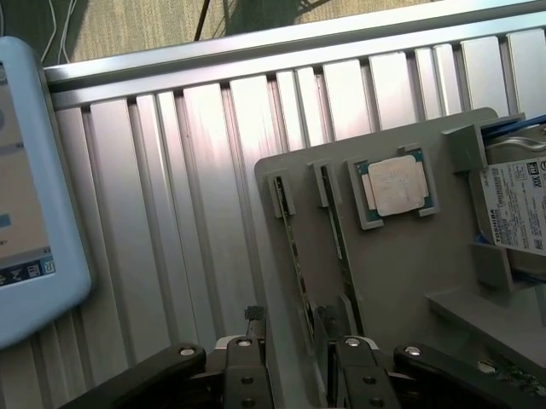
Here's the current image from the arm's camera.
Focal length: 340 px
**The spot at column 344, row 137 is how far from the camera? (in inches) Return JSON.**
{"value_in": 11.1}

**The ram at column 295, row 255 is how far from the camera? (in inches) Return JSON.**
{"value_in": 10.7}

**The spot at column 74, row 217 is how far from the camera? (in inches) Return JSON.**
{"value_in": 10.1}

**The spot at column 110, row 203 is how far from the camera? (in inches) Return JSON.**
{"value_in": 11.2}

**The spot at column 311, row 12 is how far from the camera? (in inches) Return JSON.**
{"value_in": 43.7}

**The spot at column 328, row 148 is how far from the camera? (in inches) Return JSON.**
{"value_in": 10.9}

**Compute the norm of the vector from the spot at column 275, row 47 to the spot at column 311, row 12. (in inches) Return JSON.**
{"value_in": 38.7}

